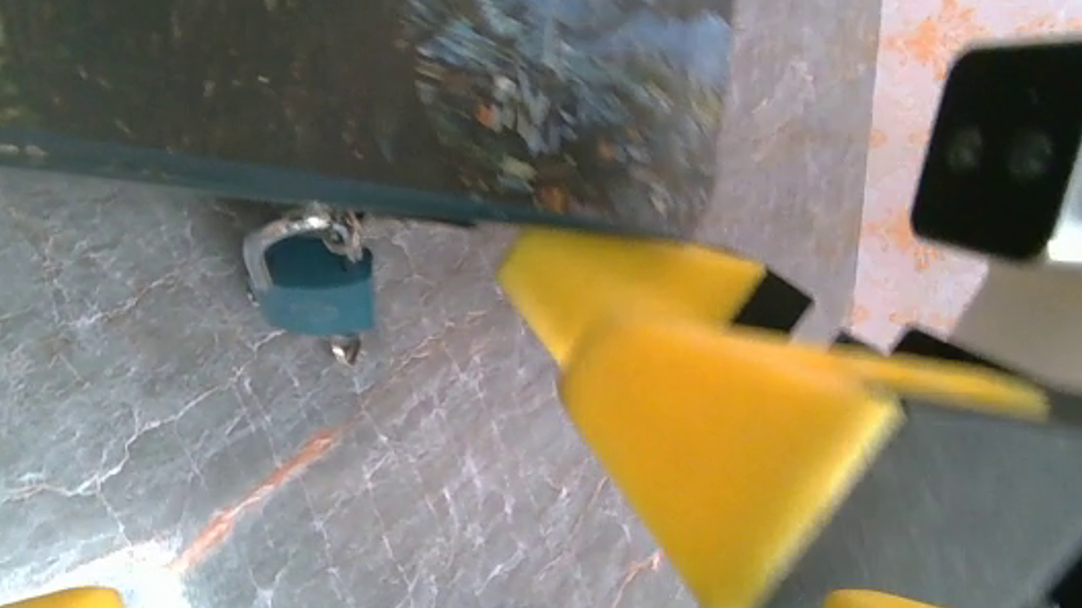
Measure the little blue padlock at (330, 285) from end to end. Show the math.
Actual size: about 2.5 cm
Endpoints: (253, 285), (372, 285)
Apparent size = 372 - 253 = 119 px
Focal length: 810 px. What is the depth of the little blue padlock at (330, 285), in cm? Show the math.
Depth = focal length * actual size / apparent size = 810 * 2.5 / 119 = 17.0 cm
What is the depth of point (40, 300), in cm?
14.3
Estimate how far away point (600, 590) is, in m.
0.334
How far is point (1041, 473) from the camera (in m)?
0.095
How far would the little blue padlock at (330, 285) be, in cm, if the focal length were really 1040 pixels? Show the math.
Depth = focal length * actual size / apparent size = 1040 * 2.5 / 119 = 21.8 cm
